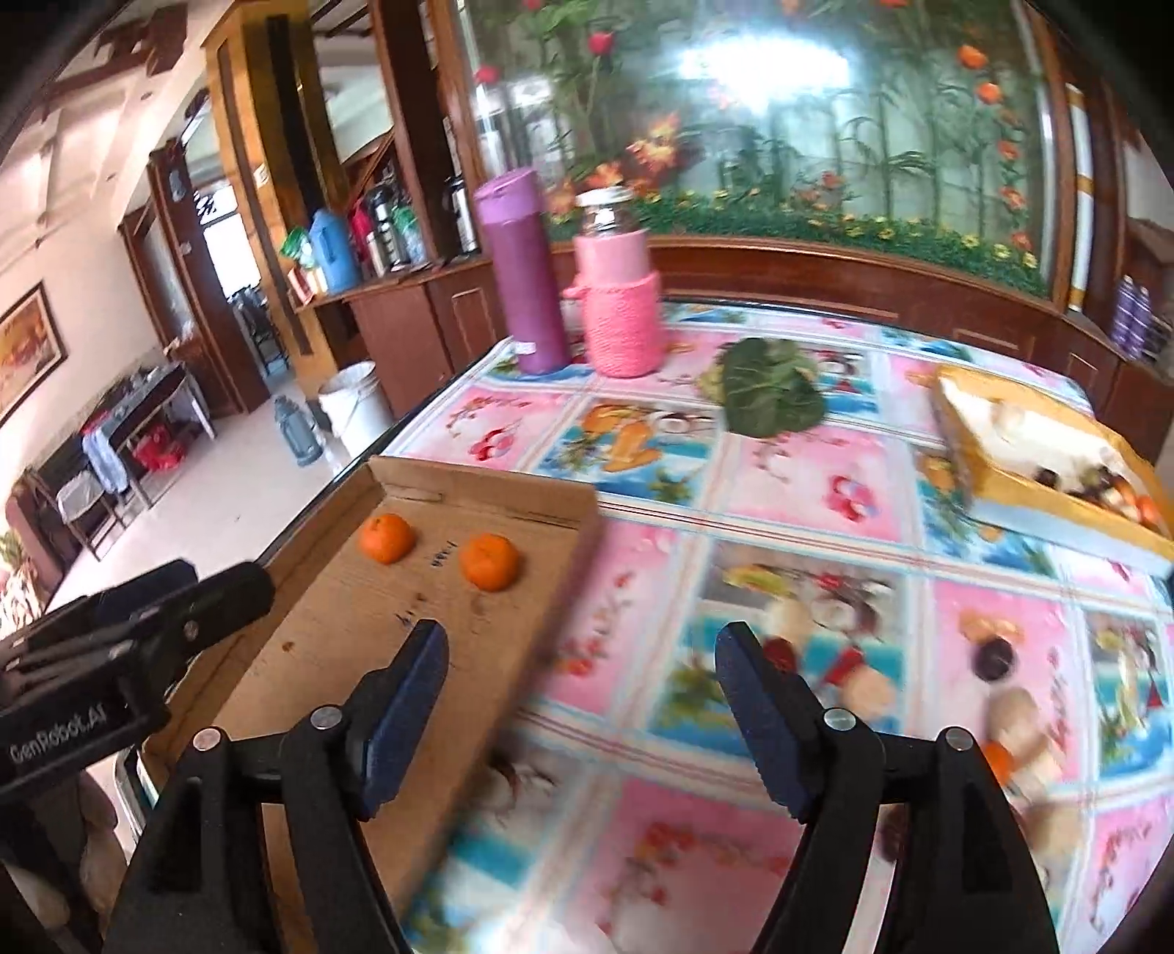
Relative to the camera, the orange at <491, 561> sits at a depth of 250 millimetres.
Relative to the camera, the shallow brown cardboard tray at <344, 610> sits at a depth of 266 millimetres.
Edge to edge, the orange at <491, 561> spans 35 millimetres.
